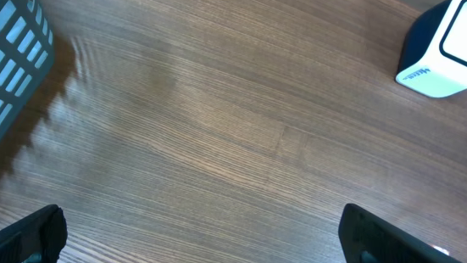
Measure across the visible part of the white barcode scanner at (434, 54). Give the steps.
True size ≈ 13.1 cm
Opposite edges: (434, 7), (434, 97)
Apparent size = 97 − 7 = 90 px
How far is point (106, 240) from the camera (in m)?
0.322
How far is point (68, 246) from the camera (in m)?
0.315
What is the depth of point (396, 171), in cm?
39.8
